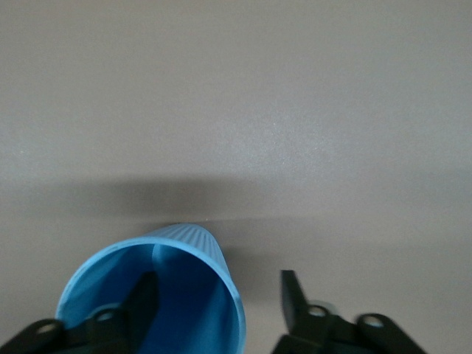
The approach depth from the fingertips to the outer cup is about 0.02 m.
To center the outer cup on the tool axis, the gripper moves 0.01 m to the left and 0.04 m down.
